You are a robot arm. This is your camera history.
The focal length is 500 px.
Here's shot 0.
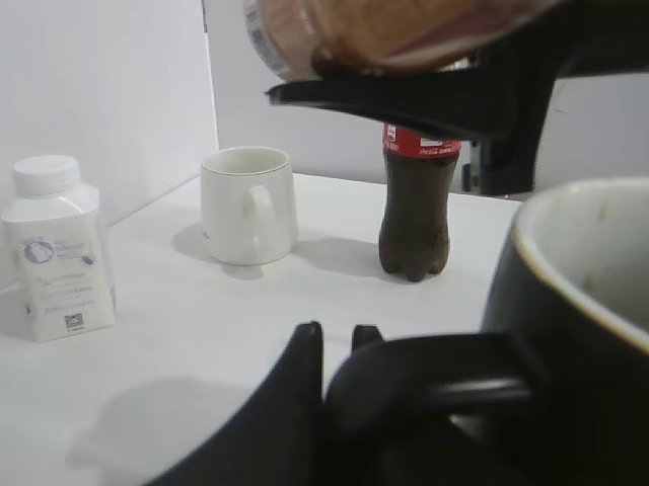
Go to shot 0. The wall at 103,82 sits 49 centimeters from the camera.
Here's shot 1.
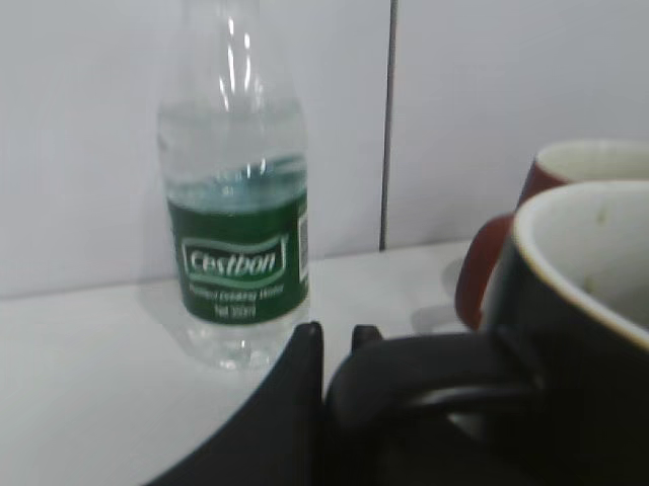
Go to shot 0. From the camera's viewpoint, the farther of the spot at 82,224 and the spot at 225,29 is the spot at 225,29.
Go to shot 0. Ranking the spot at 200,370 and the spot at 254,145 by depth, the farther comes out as the spot at 254,145.
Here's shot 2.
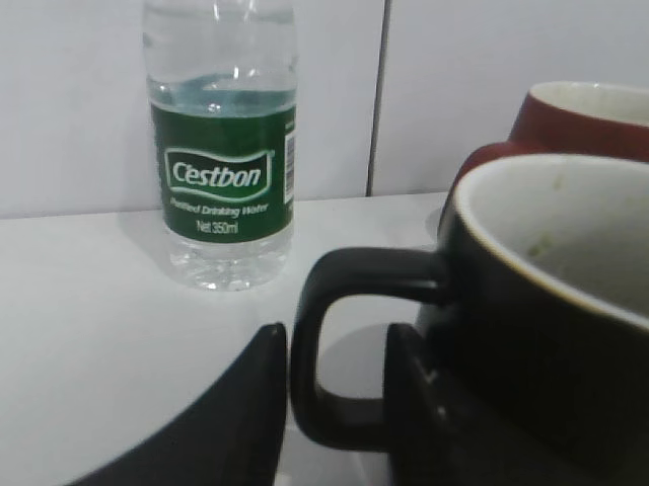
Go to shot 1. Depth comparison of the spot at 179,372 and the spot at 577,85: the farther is the spot at 577,85.
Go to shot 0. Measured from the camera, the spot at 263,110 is 67 centimeters away.
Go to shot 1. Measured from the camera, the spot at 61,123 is 25 centimeters away.
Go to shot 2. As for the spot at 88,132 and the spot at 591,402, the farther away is the spot at 88,132.
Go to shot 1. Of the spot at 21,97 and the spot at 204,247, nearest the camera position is the spot at 204,247.
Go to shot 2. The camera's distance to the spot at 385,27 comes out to 28 centimeters.
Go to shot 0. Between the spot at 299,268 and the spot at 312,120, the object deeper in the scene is the spot at 312,120.
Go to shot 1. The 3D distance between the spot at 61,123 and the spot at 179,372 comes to 13 centimeters.
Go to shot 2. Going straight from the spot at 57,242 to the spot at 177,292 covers 8 centimeters.
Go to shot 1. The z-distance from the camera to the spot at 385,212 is 32 centimeters.
